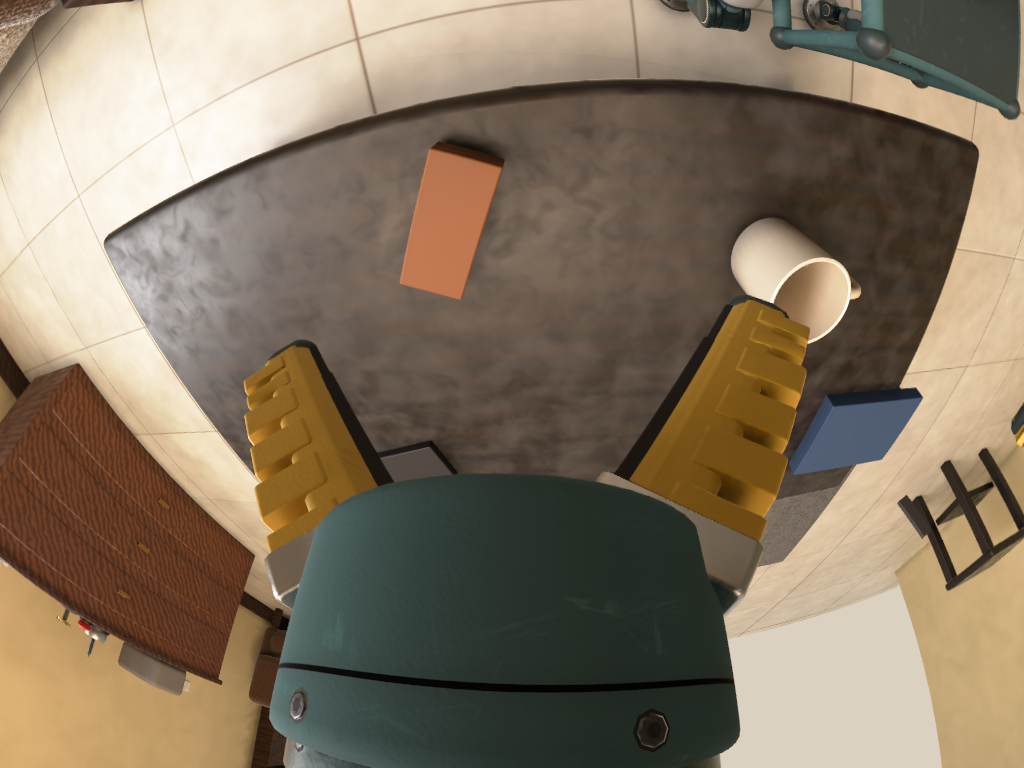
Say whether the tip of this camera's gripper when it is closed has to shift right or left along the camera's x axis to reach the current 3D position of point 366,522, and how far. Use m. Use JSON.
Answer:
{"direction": "left", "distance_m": 0.019}

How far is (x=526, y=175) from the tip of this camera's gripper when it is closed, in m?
0.276

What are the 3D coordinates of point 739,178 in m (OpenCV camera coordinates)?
(0.208, -0.188, 0.317)

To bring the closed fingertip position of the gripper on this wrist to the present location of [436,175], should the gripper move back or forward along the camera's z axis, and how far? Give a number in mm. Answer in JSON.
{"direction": "forward", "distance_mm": 185}

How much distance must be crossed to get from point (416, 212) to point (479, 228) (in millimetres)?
54

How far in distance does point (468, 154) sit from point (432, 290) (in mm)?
128

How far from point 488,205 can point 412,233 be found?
7.0cm

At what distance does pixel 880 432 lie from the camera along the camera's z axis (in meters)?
0.509

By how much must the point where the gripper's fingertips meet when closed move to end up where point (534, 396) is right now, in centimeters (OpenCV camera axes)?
(2.5, 2.3, 39.1)

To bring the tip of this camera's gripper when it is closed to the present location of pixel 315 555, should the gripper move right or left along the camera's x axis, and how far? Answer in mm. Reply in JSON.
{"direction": "left", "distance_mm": 28}

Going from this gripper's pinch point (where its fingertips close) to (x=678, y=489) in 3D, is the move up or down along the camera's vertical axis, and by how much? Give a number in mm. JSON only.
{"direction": "down", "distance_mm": 24}

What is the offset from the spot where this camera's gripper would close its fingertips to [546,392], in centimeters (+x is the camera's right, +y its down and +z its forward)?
(4.0, 1.8, 38.6)

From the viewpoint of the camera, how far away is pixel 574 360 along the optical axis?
0.470 metres

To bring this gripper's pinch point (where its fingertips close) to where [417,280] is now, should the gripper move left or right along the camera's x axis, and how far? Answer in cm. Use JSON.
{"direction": "left", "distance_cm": 8.7}

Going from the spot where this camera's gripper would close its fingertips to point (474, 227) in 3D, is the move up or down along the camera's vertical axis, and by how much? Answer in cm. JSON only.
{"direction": "up", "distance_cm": 12.2}

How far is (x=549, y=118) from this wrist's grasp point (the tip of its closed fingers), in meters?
0.278

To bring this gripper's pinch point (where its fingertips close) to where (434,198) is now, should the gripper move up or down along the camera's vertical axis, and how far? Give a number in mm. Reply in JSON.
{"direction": "up", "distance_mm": 142}

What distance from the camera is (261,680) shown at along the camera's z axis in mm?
2462

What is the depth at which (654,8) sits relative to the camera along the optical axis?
514mm

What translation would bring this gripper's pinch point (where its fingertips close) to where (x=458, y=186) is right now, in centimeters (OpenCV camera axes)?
(-4.4, -14.9, 19.1)
